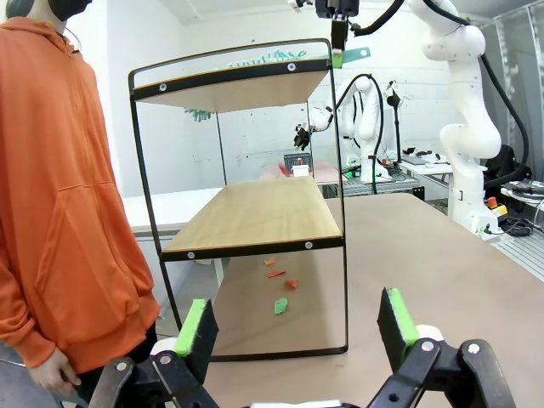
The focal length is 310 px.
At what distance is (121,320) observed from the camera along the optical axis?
1.525ft

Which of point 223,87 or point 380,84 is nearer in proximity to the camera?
point 223,87

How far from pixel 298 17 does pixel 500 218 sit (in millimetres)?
3193

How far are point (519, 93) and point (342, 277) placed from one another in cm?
339.6

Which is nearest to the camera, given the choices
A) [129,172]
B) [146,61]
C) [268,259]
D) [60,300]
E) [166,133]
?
[60,300]

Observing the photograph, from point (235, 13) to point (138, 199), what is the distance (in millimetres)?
2736

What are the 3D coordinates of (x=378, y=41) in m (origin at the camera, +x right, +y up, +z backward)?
(1.276, 2.008, -3.168)

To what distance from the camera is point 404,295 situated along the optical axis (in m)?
0.460

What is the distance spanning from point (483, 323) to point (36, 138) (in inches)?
27.10

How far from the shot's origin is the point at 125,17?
1.851m

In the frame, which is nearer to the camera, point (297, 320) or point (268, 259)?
point (297, 320)

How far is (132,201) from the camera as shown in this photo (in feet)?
5.104

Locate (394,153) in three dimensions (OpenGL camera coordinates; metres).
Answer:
(1.131, 0.510, -2.664)

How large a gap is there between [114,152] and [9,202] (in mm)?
1598

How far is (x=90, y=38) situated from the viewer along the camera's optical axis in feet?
4.663

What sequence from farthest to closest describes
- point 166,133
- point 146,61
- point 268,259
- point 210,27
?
point 210,27 → point 166,133 → point 146,61 → point 268,259

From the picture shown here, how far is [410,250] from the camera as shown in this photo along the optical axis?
615 mm

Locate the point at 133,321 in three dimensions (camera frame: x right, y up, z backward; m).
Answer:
(-0.261, -0.213, -0.515)

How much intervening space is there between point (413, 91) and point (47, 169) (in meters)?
3.842

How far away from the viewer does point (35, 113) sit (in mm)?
330

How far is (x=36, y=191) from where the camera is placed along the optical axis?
13.58 inches

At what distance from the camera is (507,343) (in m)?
0.291

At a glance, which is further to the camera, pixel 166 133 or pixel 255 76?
pixel 166 133
